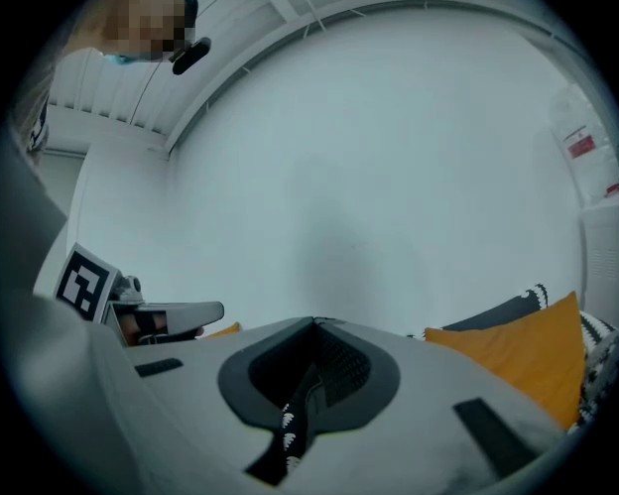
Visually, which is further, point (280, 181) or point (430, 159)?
point (280, 181)

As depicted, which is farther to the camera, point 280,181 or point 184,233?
point 184,233

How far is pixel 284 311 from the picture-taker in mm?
680

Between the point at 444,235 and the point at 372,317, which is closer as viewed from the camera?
the point at 444,235

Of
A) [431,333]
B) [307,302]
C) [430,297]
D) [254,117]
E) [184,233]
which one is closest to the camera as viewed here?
[431,333]

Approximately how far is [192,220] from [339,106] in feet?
4.21

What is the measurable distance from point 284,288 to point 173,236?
57.37 inches

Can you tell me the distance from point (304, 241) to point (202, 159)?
1211 mm

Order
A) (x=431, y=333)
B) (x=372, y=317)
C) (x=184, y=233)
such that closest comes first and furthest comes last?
1. (x=431, y=333)
2. (x=372, y=317)
3. (x=184, y=233)

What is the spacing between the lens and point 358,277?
0.53m

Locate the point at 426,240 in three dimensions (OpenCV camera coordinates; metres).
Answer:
(0.393, -0.022, 0.428)

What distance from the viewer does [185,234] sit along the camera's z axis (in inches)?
43.61

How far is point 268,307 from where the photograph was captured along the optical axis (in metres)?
0.72

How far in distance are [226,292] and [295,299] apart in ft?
1.66

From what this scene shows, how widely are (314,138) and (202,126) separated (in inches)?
55.64

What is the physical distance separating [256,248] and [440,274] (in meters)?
0.79

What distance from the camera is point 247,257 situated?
2.515ft

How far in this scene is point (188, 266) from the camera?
1076mm

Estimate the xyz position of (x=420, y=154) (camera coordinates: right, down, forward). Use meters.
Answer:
(0.403, -0.340, 0.415)

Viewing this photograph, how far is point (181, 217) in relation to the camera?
45.50 inches

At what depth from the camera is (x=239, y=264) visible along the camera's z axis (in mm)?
796

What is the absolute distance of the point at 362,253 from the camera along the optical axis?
1.715ft

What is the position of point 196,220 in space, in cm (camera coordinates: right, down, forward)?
(-88.5, -20.7, 100.9)
